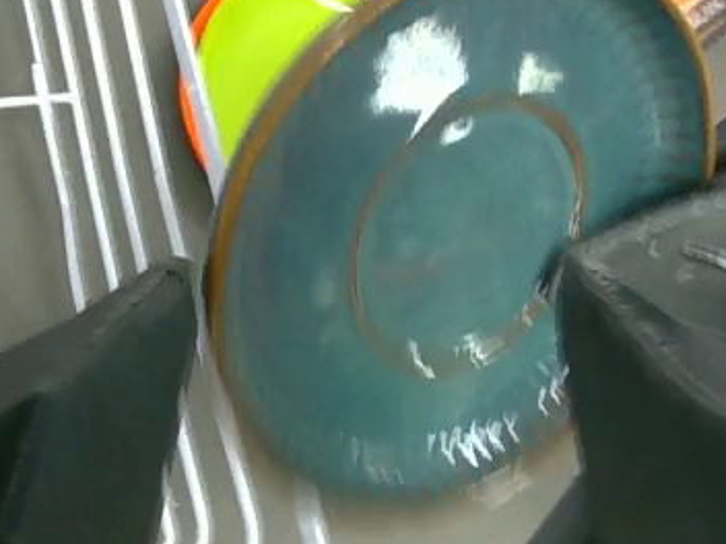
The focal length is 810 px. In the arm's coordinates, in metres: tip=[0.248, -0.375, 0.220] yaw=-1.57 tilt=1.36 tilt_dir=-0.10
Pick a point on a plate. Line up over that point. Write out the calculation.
Plate: at (506, 104)
Where the gripper would land: (303, 322)
Error right in the image ≈ 0.038 m
Error up in the image ≈ 0.051 m
Image right, in the arm's axes = (cos(yaw), sin(yaw)) = (cos(-1.57), sin(-1.57)) = (0.001, -1.000)
Image up, in the arm's axes = (-sin(yaw), cos(yaw)) = (1.000, 0.001)
Move = error right * image right + error up * image up = 0.038 * (0.001, -1.000) + 0.051 * (1.000, 0.001) = (0.051, -0.038) m
Target = tip + move = (0.248, -0.375) + (0.051, -0.038) = (0.299, -0.413) m
Length of the move = sqrt(0.051^2 + (-0.038)^2) = 0.064 m
Lined up before moving (within 0.02 m)? 0.064 >= 0.02, so no
